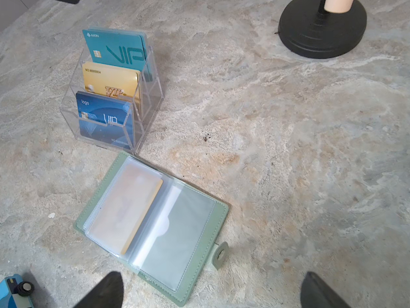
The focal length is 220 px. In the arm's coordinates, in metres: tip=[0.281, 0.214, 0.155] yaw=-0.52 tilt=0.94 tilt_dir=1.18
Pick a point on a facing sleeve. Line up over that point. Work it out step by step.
Facing sleeve: pixel (176, 240)
Where the gripper would land: (228, 280)
Gap right in the picture ≈ -0.054 m
Gap up in the picture ≈ 0.037 m
Picture right, in the arm's axes = (cos(yaw), sin(yaw)) = (cos(-0.52), sin(-0.52)) = (0.868, -0.497)
Picture up, in the arm's axes = (-sin(yaw), cos(yaw)) = (0.497, 0.868)
Move = gap right × picture right + gap up × picture up = -0.054 × (0.868, -0.497) + 0.037 × (0.497, 0.868) = (-0.028, 0.059) m
New position = tip + move = (0.281, 0.214) + (-0.028, 0.059) = (0.253, 0.273) m
Distance to move = √((-0.028)² + 0.059²) = 0.065 m
Lined up to begin with (within 0.02 m)? 0.065 ≥ 0.02, so no
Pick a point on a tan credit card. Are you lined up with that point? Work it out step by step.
Tan credit card: pixel (125, 210)
Where the gripper would land: (228, 280)
Gap right in the picture ≈ -0.114 m
Gap up in the picture ≈ 0.068 m
Picture right, in the arm's axes = (cos(yaw), sin(yaw)) = (cos(-0.52), sin(-0.52)) = (0.868, -0.497)
Picture up, in the arm's axes = (-sin(yaw), cos(yaw)) = (0.497, 0.868)
Move = gap right × picture right + gap up × picture up = -0.114 × (0.868, -0.497) + 0.068 × (0.497, 0.868) = (-0.065, 0.116) m
New position = tip + move = (0.281, 0.214) + (-0.065, 0.116) = (0.216, 0.330) m
Distance to move = √((-0.065)² + 0.116²) = 0.133 m
Lined up (within 0.02 m)? 0.133 ≥ 0.02, so no
